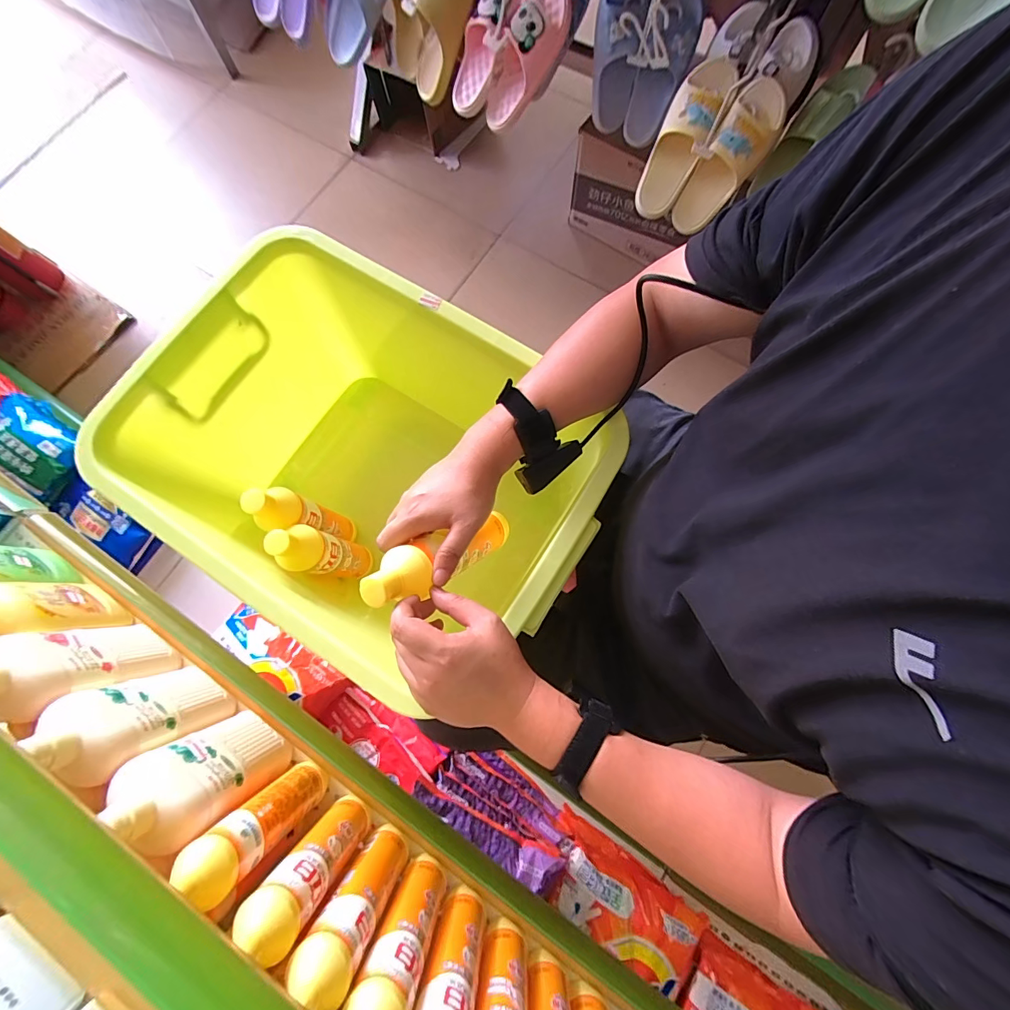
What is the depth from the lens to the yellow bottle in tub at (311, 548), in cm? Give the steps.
Edges: (263, 546), (372, 555)
Real size parallel to the image plane ≈ 13.9 cm
Apparent size = √((372 - 263)² + (555 - 546)²) = 109 px
Focal length ≈ 430 px
Distance = focal length × real size / apparent size = 430 × 13.9 / 109 = 54.8 cm
